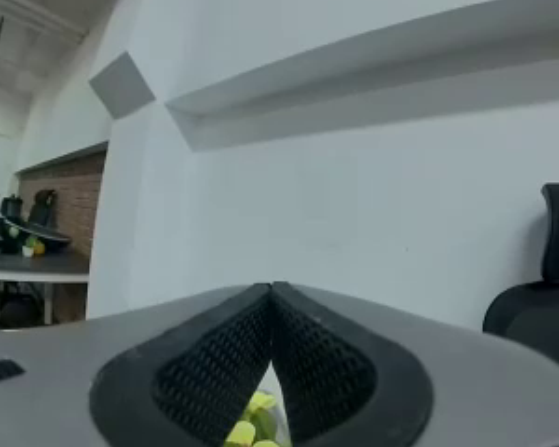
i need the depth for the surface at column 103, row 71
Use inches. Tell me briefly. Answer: 35.4 inches from the camera.
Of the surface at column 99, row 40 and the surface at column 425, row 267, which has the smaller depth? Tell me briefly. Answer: Looks like the surface at column 425, row 267.
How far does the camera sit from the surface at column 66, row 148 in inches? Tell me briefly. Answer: Roughly 71.6 inches from the viewpoint.
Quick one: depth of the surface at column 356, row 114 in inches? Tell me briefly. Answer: Close to 26.2 inches.
